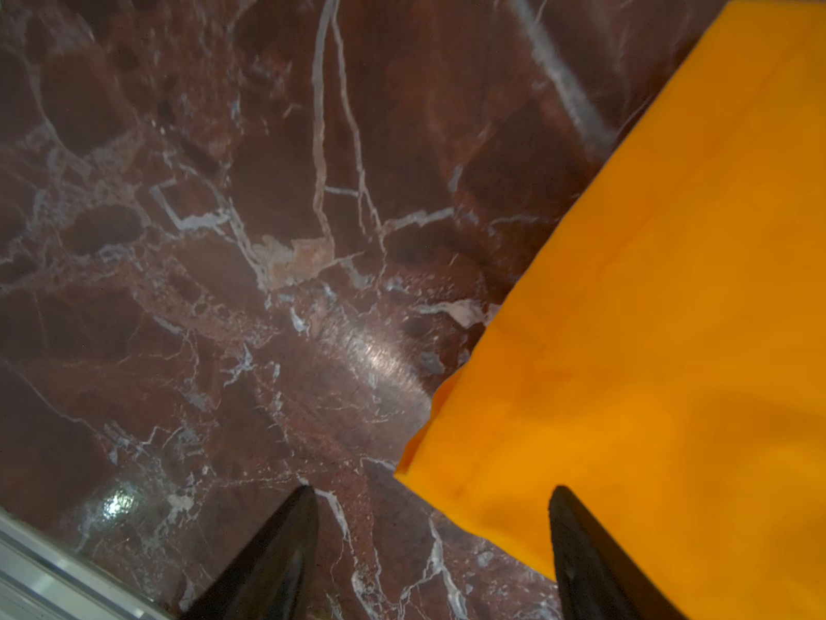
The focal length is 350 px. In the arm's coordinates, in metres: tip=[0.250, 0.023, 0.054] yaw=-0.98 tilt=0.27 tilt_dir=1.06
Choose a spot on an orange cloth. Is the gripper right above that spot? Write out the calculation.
Orange cloth: at (698, 372)
Where the gripper would land: (447, 414)
Error right in the image: about 0.084 m
Error up in the image: about 0.025 m
Image right, in the arm's axes = (cos(yaw), sin(yaw)) = (cos(-0.98), sin(-0.98)) = (0.557, -0.830)
Image up, in the arm's axes = (-sin(yaw), cos(yaw)) = (0.830, 0.557)
Move = error right * image right + error up * image up = 0.084 * (0.557, -0.830) + 0.025 * (0.830, 0.557) = (0.068, -0.056) m
New position = tip + move = (0.250, 0.023) + (0.068, -0.056) = (0.318, -0.033) m
Distance to move = sqrt(0.068^2 + (-0.056)^2) = 0.088 m
Lined up (within 0.02 m)? 0.088 >= 0.02, so no
